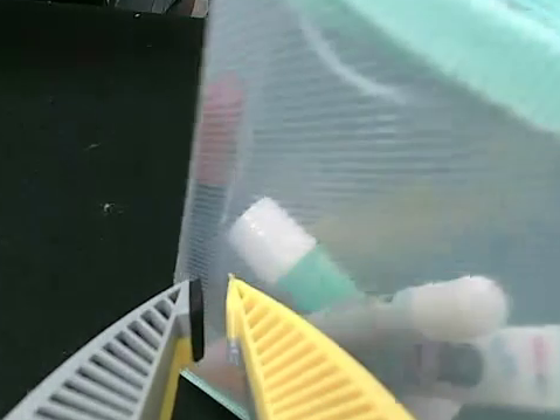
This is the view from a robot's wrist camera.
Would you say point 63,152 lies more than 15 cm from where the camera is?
yes
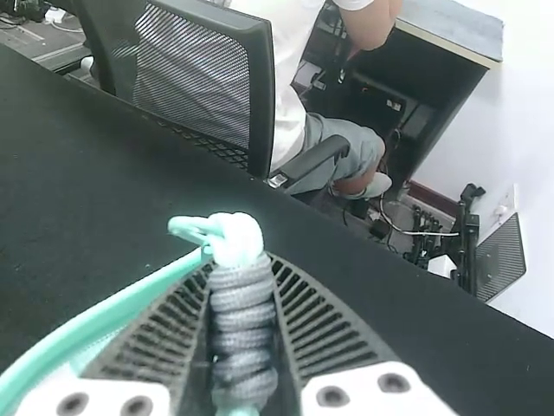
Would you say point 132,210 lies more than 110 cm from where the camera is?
no
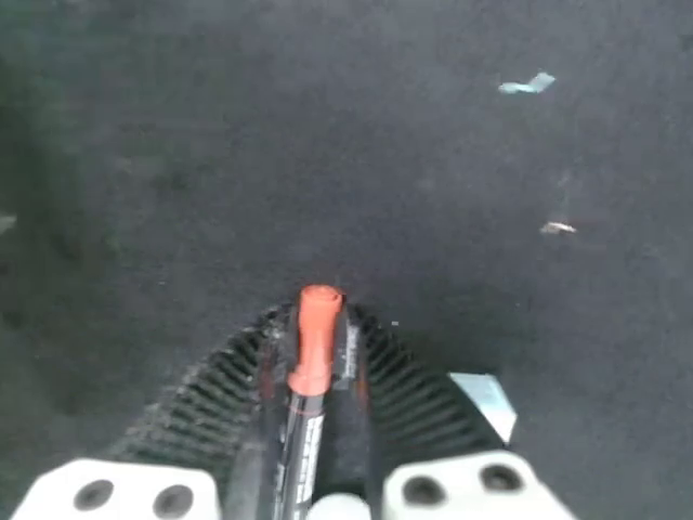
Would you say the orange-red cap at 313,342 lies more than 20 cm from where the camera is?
no
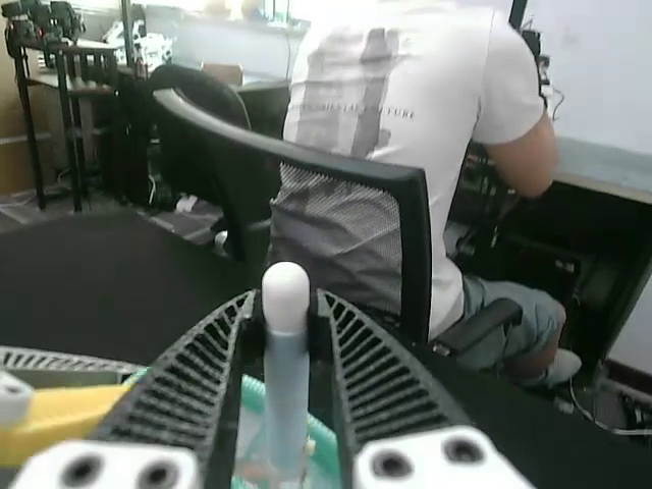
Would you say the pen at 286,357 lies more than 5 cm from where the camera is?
yes
